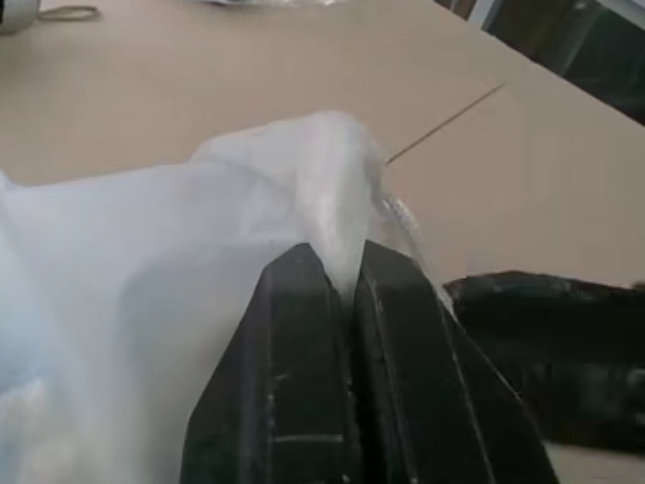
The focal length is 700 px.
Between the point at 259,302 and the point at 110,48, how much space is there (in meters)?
0.34

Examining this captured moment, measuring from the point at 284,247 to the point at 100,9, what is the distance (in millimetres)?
360

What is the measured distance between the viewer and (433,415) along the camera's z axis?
2.52 inches

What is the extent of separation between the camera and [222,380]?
68mm

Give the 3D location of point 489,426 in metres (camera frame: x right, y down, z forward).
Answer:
(0.015, 0.016, 0.064)

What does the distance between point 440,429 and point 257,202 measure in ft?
0.15

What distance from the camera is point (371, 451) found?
0.07 metres

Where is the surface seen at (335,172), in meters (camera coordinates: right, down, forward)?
(0.002, -0.010, 0.096)

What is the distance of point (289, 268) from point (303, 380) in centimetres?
2.0

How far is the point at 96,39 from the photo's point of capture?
0.38m

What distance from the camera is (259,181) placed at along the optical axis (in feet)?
0.33

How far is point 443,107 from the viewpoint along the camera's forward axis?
1.624 feet

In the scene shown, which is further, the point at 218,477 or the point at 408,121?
the point at 408,121

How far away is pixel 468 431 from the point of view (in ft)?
0.21

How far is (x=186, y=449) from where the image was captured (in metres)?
0.06

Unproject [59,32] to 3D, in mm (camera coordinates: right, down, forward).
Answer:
(-143, -114, 366)

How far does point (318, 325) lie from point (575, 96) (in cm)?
61.1

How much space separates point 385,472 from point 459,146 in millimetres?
413

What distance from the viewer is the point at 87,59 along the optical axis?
14.12 inches
